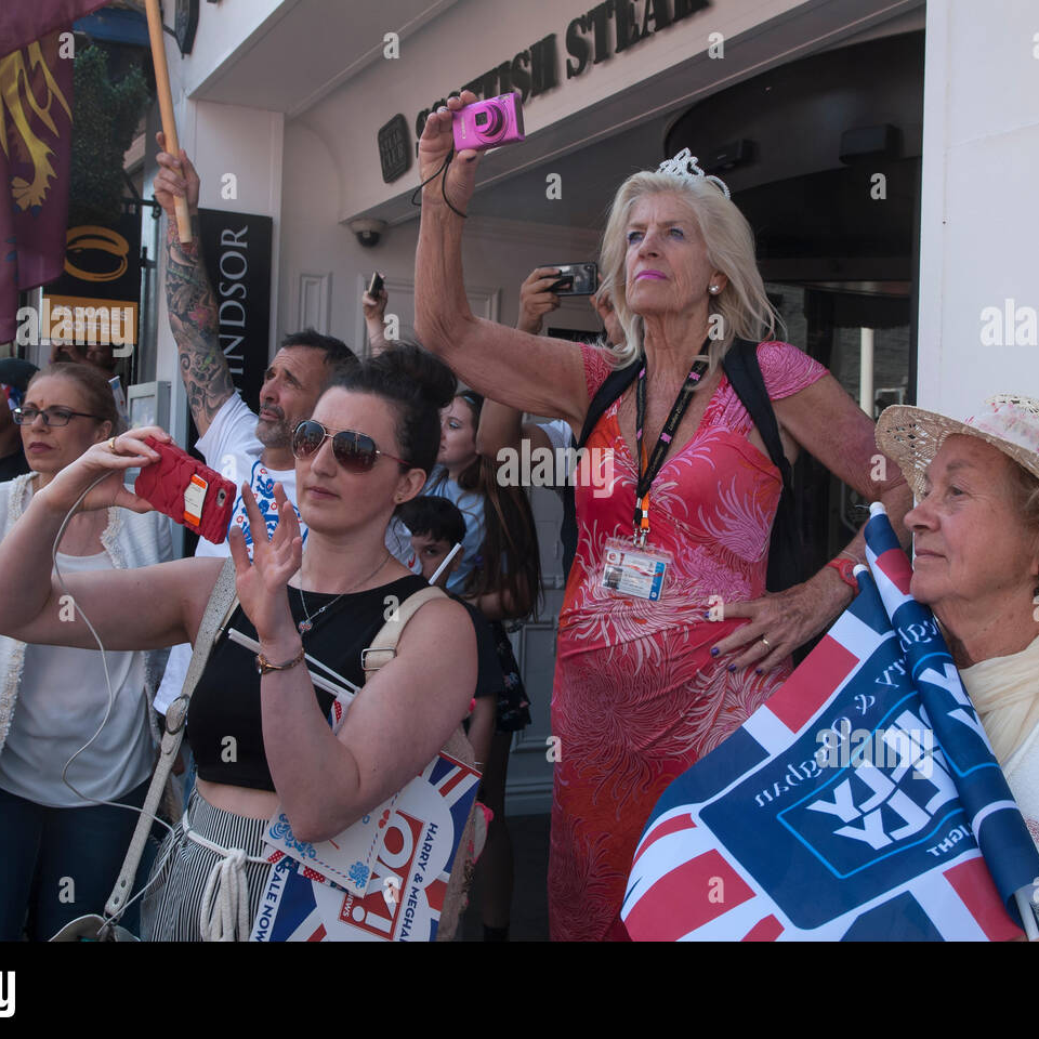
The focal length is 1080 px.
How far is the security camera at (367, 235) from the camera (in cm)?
672.3
